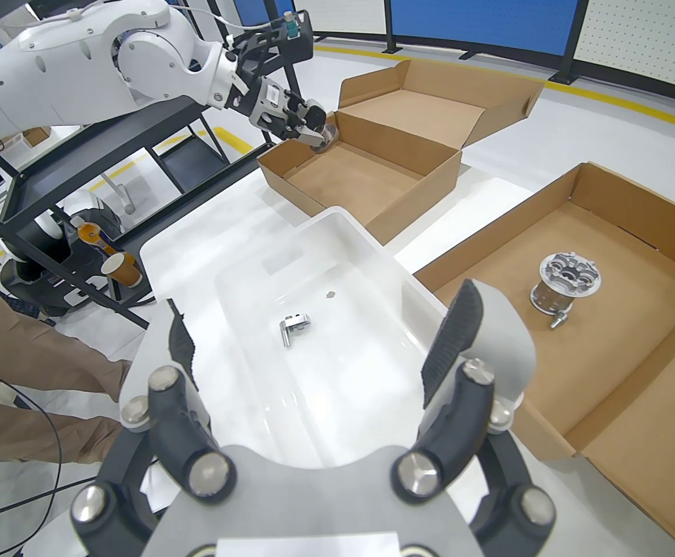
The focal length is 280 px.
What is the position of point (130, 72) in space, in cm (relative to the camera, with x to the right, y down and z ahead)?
(-25.1, -24.8, 30.1)

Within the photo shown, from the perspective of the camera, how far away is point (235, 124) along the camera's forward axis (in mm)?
2309

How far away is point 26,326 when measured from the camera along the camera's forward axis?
2.446 ft

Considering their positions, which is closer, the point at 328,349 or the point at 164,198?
the point at 328,349

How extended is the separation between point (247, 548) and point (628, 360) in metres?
0.405

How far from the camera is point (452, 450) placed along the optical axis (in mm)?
62

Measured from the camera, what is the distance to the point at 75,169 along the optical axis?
2.163ft

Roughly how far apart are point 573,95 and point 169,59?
6.705ft

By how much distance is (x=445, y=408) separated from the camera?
0.072 m

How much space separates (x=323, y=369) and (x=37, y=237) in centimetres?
166.0

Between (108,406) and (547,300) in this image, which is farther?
(108,406)

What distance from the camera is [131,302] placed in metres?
0.870

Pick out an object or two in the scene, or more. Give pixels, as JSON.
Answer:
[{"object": "clear plastic bin", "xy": [254, 290]}]

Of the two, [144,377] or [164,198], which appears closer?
[144,377]

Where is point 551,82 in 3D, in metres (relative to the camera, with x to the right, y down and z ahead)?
(1.235, -1.124, 1.495)

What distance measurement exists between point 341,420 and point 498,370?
274 mm

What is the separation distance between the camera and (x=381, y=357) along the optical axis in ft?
1.129

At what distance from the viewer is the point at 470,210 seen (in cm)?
44.7
